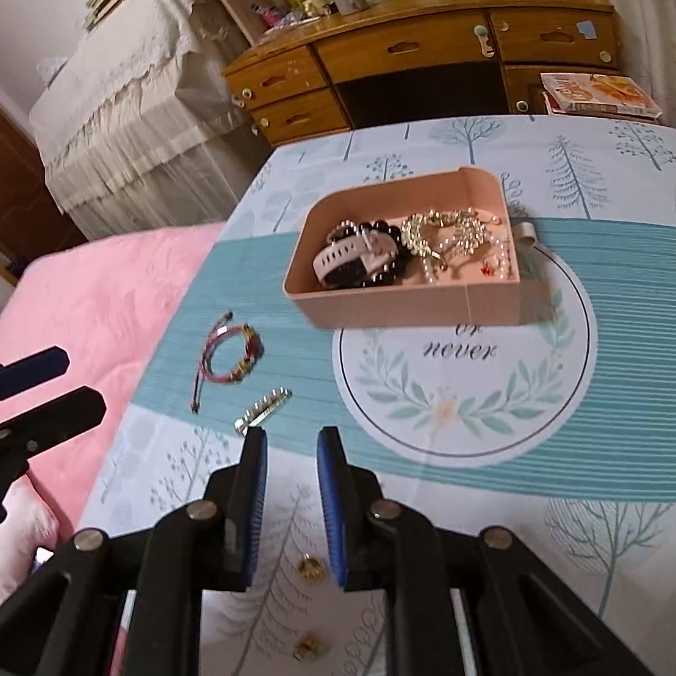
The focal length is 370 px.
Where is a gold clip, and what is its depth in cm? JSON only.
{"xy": [263, 407], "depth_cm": 29.5}
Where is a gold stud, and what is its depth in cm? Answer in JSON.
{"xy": [310, 567], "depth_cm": 20.8}
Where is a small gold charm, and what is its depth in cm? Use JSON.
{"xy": [310, 647], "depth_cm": 17.8}
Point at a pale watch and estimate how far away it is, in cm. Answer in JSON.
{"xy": [350, 256], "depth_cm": 27.5}
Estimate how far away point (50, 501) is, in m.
0.570
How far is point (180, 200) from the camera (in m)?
1.499
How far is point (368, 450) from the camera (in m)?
0.238
